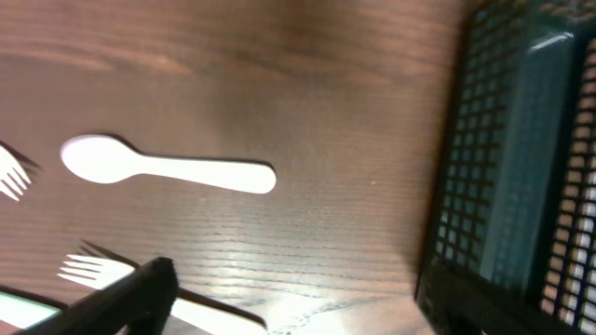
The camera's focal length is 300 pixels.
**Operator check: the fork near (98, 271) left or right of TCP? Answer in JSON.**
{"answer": "left"}

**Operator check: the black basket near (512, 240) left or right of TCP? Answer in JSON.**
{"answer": "right"}

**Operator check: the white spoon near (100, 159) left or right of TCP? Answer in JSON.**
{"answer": "left"}

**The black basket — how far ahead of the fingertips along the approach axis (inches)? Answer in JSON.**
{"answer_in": 5.2}

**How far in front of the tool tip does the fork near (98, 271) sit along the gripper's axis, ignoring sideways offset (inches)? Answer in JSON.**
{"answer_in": 4.1}

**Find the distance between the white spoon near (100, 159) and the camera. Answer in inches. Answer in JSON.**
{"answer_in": 9.1}

